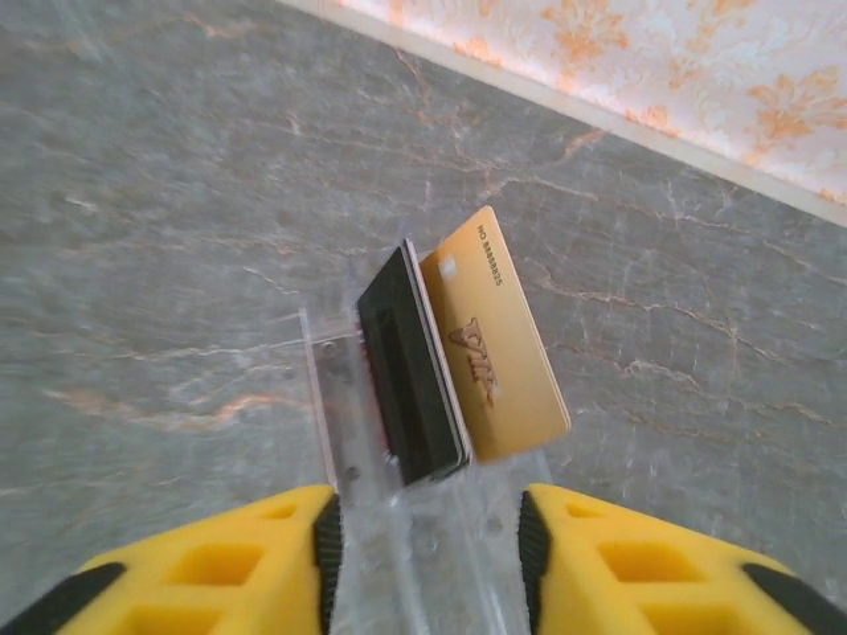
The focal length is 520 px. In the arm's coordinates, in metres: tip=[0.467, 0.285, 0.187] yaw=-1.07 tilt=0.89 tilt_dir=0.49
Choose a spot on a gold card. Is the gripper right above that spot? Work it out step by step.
Gold card: pixel (510, 397)
Where the gripper would land: (423, 538)
Gap right in the picture ≈ 0.028 m
Gap up in the picture ≈ 0.041 m
Picture right, in the arm's axes = (cos(yaw), sin(yaw)) = (cos(-1.07), sin(-1.07)) = (0.480, -0.877)
Picture up, in the arm's axes = (-sin(yaw), cos(yaw)) = (0.877, 0.480)
Move = gap right × picture right + gap up × picture up = 0.028 × (0.480, -0.877) + 0.041 × (0.877, 0.480) = (0.049, -0.005) m
Goal = tip + move = (0.467, 0.285) + (0.049, -0.005) = (0.516, 0.280) m
Length of the move = √(0.049² + (-0.005)²) = 0.049 m
Lined up (within 0.02 m)? 0.049 ≥ 0.02, so no
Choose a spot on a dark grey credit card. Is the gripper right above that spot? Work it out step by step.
Dark grey credit card: pixel (413, 384)
Where the gripper would land: (423, 538)
Gap right in the picture ≈ -0.005 m
Gap up in the picture ≈ 0.051 m
Picture right, in the arm's axes = (cos(yaw), sin(yaw)) = (cos(-1.07), sin(-1.07)) = (0.480, -0.877)
Picture up, in the arm's axes = (-sin(yaw), cos(yaw)) = (0.877, 0.480)
Move = gap right × picture right + gap up × picture up = -0.005 × (0.480, -0.877) + 0.051 × (0.877, 0.480) = (0.042, 0.029) m
Goal = tip + move = (0.467, 0.285) + (0.042, 0.029) = (0.509, 0.314) m
Length of the move = √(0.042² + 0.029²) = 0.051 m
Lined up (within 0.02 m)? 0.051 ≥ 0.02, so no
